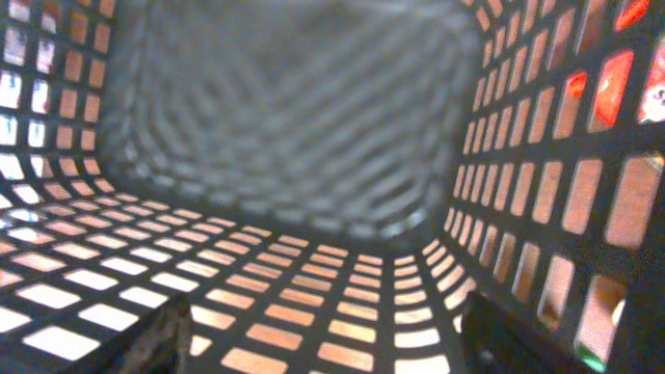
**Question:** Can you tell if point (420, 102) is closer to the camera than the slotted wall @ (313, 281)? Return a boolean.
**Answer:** false

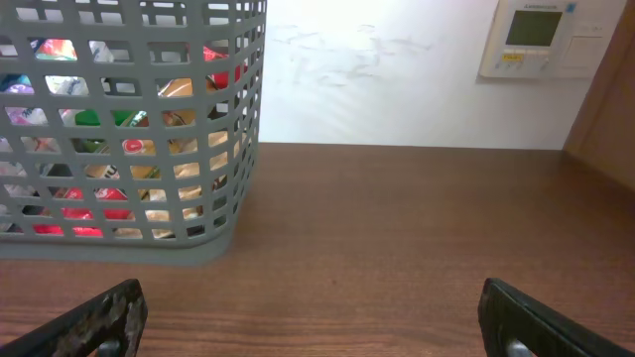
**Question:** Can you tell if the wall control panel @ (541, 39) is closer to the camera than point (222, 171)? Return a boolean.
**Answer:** false

